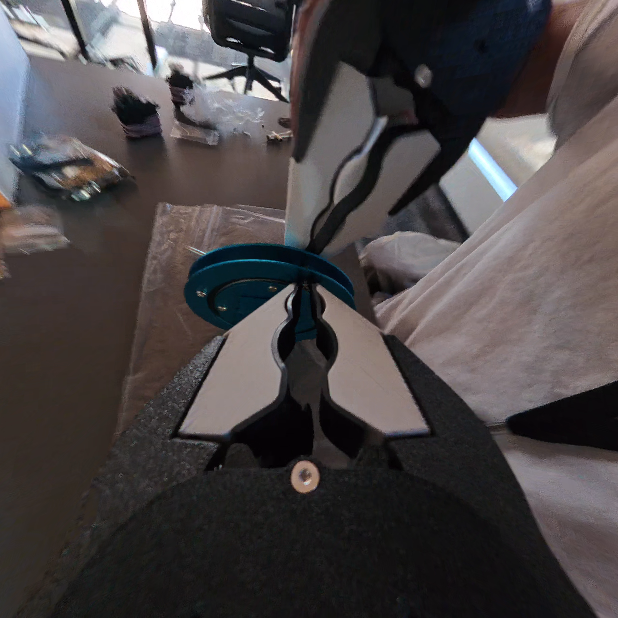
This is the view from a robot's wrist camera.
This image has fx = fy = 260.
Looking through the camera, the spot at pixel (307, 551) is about 42 millimeters away.
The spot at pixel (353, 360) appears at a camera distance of 84 millimeters.
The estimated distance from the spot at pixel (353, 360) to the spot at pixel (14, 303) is 285 millimeters.
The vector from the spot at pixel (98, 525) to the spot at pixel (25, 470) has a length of 193 millimeters.
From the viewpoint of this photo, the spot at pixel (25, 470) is 164 millimeters away.
